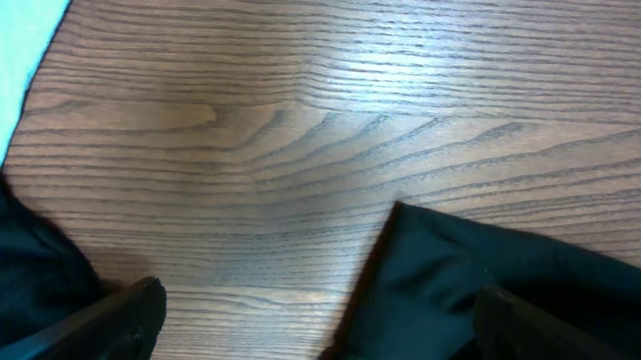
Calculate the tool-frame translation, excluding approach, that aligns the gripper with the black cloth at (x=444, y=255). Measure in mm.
The gripper should go 84 millimetres right and 70 millimetres down.
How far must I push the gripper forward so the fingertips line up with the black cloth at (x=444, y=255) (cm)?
Approximately 10.5 centimetres.
